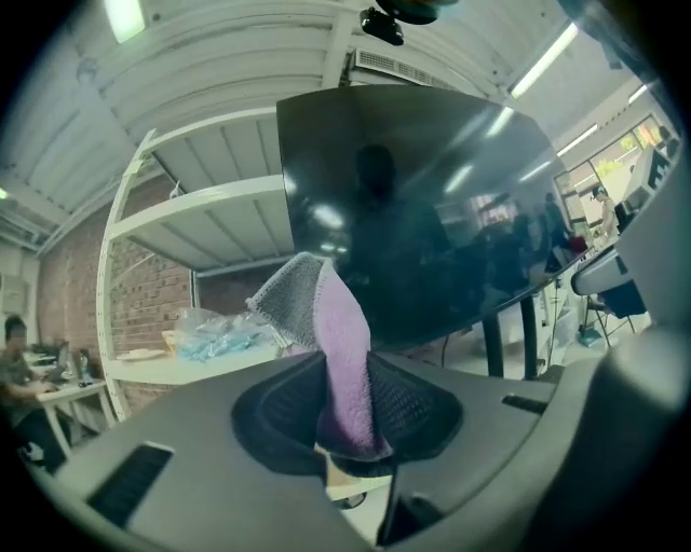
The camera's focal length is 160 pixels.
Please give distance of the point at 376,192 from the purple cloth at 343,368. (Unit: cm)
30.1 cm

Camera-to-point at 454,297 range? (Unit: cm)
27.7 cm

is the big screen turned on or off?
it looks switched off, with just a dark screen showing reflections.

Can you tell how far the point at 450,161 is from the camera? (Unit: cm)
30.1 cm

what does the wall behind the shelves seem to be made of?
it seems to be made of reddish brick.

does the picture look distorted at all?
yes, it has a strong fisheye curve with dark corners.

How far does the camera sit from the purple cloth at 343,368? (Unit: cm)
10.0 cm

